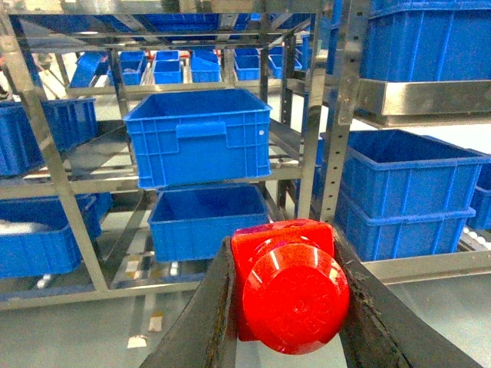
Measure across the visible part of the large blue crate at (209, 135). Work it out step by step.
Actual size: about 30.0 cm
Endpoints: (133, 143), (268, 129)
Apparent size = sqrt((268 - 133)^2 + (143 - 129)^2) = 136 px
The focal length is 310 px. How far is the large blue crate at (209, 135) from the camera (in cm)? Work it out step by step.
Distance from the camera = focal length * actual size / apparent size = 310 * 30.0 / 136 = 68.4 cm
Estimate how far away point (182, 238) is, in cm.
109.4
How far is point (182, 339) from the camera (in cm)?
6.3
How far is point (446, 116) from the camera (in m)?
0.730
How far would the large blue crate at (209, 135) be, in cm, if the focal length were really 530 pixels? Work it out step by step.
Distance from the camera = focal length * actual size / apparent size = 530 * 30.0 / 136 = 116.9 cm
